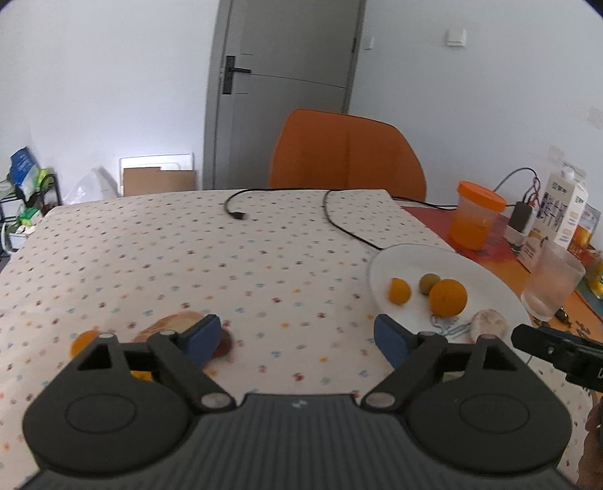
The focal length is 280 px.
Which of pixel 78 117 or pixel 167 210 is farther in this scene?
pixel 78 117

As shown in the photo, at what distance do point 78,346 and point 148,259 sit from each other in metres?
0.158

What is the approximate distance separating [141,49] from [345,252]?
1.607 metres

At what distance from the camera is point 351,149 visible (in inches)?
29.89

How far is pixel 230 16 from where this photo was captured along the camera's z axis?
1.097 metres

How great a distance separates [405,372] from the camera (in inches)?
2.81

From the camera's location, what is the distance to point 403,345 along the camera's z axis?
103 millimetres

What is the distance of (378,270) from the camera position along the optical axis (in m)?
0.285

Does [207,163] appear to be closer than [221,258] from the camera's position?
No

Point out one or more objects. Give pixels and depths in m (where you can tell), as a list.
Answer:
- small orange fruit [84,340]
- black cable [357,237]
- rack [57,190]
- pale fruit slice [175,324]
- orange chair [347,150]: 0.755 m
- table [189,245]: 0.330 m

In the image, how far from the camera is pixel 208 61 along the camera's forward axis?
123.4cm

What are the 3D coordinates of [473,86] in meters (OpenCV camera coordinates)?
(0.648, -0.617, 0.761)

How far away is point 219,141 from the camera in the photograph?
1499 mm

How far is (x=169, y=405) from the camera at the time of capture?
0.054 m

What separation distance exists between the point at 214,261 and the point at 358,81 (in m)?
1.641

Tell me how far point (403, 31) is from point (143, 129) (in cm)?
151.1

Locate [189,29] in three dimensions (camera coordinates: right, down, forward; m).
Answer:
(-0.606, -1.220, 1.088)

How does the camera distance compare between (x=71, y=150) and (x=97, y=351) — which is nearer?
(x=97, y=351)
